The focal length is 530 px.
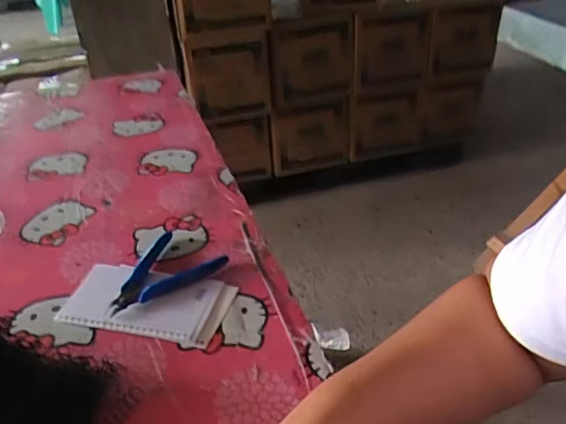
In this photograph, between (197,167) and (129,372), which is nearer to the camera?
(129,372)

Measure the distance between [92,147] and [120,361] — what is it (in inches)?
16.18

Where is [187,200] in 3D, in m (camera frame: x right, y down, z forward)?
(-0.116, -0.014, 0.643)

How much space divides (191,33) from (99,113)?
91.6cm

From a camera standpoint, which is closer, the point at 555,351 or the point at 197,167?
the point at 555,351

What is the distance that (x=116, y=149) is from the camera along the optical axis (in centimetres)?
76.9

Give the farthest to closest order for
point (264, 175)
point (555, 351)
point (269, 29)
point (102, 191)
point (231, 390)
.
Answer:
point (264, 175) → point (269, 29) → point (102, 191) → point (231, 390) → point (555, 351)

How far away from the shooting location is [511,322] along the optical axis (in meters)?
0.328

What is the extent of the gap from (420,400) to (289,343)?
168 millimetres

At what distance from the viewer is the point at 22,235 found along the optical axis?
0.603 metres

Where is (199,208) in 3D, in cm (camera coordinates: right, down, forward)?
(-9.8, -0.4, 62.2)

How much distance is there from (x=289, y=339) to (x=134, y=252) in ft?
0.670

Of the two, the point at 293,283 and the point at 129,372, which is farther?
the point at 293,283

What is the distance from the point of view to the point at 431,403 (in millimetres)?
308

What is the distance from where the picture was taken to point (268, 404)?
0.409 m

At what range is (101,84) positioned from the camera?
984mm

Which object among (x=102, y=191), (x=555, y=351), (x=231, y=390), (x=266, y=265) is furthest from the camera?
(x=102, y=191)

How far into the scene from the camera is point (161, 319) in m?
0.474

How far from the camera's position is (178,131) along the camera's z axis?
812 millimetres

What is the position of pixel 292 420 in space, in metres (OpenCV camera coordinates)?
(0.005, 0.104, 0.267)

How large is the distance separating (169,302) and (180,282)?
30 millimetres

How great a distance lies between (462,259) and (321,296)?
550 mm

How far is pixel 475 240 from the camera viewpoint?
1928 mm
